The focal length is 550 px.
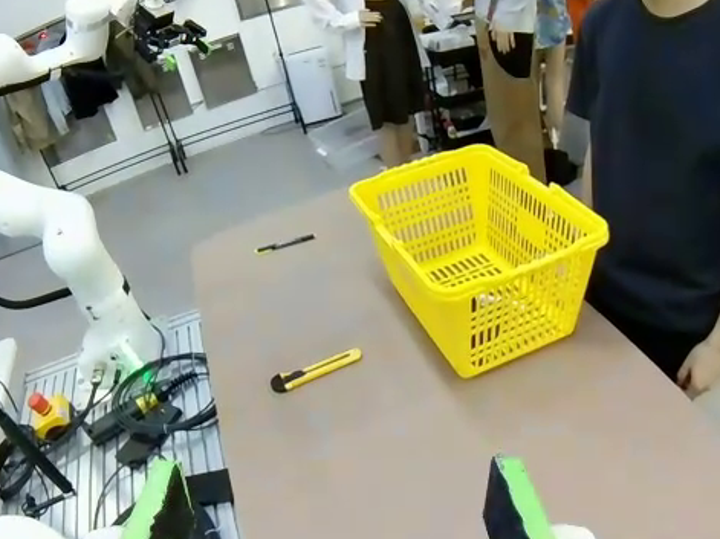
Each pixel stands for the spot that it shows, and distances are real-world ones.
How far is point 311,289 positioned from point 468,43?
217.8 cm

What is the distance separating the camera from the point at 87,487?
2.932 feet

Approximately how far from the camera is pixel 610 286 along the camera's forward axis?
91.4 cm

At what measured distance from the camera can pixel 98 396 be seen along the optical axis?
104.2cm

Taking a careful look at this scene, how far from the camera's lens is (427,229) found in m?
0.953

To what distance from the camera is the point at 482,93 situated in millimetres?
2996

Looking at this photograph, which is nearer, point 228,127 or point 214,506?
point 214,506

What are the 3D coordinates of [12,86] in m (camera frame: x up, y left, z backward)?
(0.403, 0.728, -0.976)

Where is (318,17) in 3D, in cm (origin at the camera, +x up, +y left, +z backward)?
(104.6, 16.1, -214.3)

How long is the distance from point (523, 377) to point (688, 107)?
0.452 meters

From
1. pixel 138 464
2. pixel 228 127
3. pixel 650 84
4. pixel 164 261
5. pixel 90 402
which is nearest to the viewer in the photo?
pixel 650 84

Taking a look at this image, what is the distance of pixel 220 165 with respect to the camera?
12.749 ft

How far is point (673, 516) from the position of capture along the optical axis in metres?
0.513

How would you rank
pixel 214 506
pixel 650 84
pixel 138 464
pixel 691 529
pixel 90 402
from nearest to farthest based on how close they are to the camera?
1. pixel 691 529
2. pixel 650 84
3. pixel 214 506
4. pixel 138 464
5. pixel 90 402

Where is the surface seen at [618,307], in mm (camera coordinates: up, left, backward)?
(-62, -457, -911)

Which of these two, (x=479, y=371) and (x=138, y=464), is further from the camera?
(x=138, y=464)

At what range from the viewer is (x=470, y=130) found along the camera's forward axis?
10.527ft

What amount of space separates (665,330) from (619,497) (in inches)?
15.35

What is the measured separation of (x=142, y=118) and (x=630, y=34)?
3.768 m

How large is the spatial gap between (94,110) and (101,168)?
46.9 centimetres

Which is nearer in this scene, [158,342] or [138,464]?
[138,464]

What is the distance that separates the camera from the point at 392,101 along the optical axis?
96.19 inches

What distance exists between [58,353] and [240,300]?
185.5 cm
